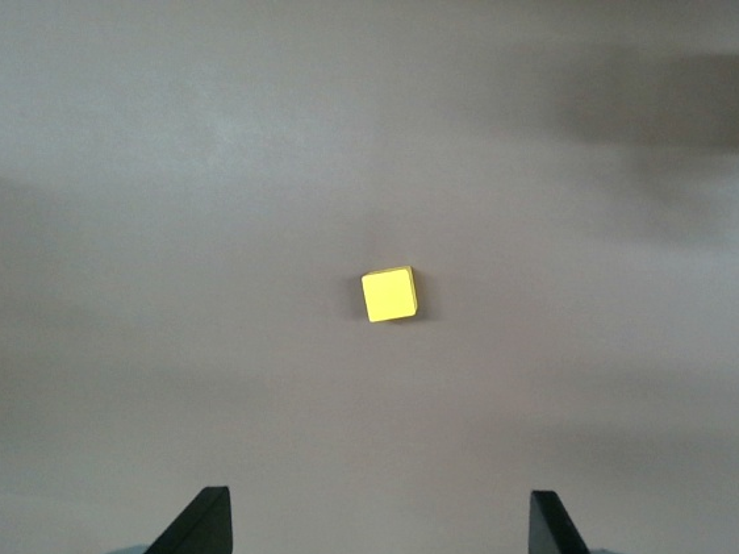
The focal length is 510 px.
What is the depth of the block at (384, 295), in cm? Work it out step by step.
Physical span ≈ 5.4 cm
Edge pixels: (365, 299), (415, 290)
Span in pixels = √((415 - 365)² + (299 - 290)²) = 51 px
Depth = focal length · physical span / span in pixels = 510 · 5.4 / 51 = 54.0 cm
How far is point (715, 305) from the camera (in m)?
0.562
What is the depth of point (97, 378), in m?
0.618
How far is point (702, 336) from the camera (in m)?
0.569
